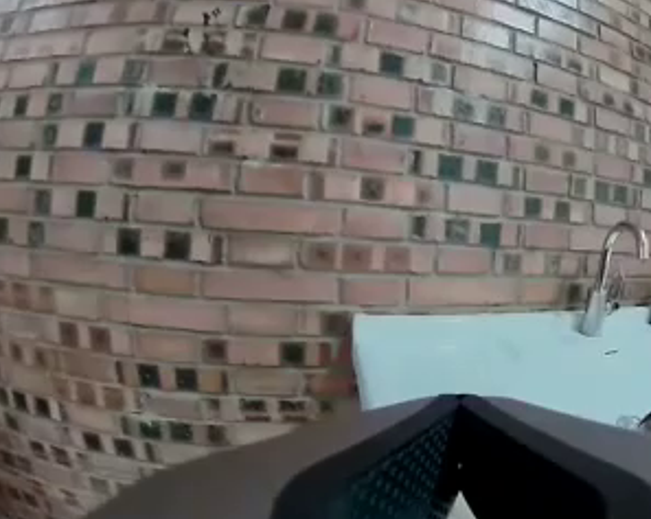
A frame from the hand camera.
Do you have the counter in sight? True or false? True
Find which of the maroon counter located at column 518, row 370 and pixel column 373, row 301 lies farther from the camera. There isn't a maroon counter in this view.
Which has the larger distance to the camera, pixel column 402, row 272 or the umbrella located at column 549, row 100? I can't spot any umbrella.
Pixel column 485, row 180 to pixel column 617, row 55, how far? About 54.1cm
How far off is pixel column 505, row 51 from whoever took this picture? About 53.4cm
